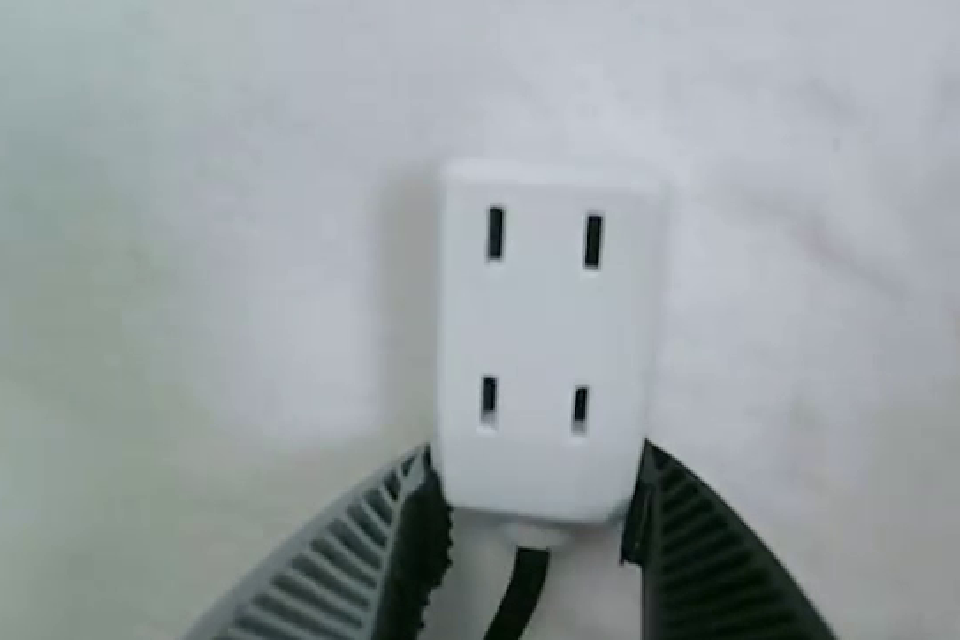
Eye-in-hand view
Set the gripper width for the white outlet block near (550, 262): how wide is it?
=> 2.7 centimetres
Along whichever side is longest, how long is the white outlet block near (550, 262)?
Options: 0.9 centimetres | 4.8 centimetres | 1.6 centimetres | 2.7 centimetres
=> 4.8 centimetres
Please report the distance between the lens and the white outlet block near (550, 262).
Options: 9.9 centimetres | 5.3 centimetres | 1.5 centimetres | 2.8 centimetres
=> 9.9 centimetres
